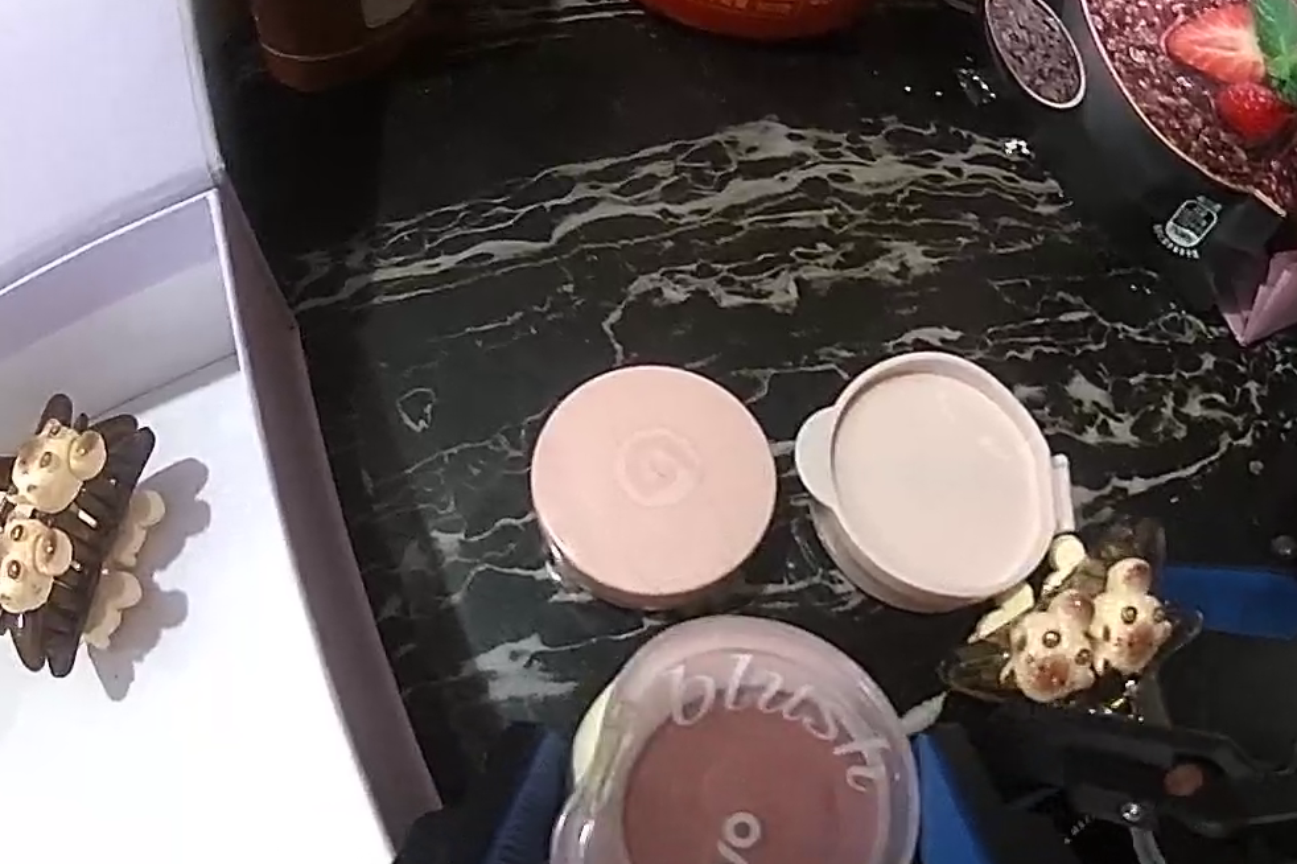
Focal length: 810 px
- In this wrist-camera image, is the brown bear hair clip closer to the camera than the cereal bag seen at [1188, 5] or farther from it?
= closer
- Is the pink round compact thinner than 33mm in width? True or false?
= False
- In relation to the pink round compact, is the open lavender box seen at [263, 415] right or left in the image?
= left
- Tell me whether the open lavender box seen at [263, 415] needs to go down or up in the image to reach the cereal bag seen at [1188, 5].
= up
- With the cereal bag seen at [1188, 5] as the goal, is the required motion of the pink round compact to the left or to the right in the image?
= right
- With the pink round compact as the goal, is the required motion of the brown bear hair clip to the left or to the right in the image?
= right
